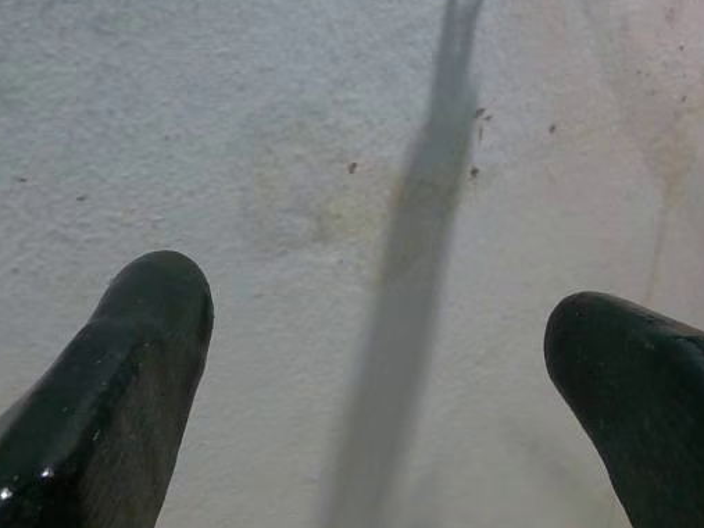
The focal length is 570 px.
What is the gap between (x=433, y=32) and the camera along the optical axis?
20.0 cm

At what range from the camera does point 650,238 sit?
1.113 feet

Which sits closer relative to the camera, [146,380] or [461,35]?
[146,380]

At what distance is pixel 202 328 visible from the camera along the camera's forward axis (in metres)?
0.090

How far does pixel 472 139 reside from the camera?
0.230m

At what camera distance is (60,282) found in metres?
0.160

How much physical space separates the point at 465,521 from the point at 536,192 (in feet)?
0.675

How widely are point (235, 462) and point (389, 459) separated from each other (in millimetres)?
87

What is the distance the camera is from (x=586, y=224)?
0.968 ft

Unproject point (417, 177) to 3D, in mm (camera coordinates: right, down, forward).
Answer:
(25, -34, 221)

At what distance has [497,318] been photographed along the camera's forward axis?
0.283m

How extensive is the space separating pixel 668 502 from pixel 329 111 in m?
0.151

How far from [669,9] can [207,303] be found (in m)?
0.275

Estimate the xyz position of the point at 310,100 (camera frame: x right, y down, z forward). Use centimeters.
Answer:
(-1.3, -5.3, 18.3)

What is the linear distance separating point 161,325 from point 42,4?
0.104 m

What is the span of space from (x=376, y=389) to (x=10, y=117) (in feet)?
0.577

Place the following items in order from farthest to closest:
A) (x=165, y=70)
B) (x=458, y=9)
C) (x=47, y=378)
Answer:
(x=458, y=9)
(x=165, y=70)
(x=47, y=378)

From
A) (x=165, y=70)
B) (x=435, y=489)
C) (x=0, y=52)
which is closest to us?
(x=0, y=52)

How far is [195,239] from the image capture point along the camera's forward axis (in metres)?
0.179

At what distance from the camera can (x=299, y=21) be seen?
0.561ft

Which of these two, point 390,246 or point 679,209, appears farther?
point 679,209

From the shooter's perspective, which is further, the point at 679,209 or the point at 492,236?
the point at 679,209

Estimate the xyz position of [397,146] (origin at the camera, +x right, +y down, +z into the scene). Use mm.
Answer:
(17, -44, 210)
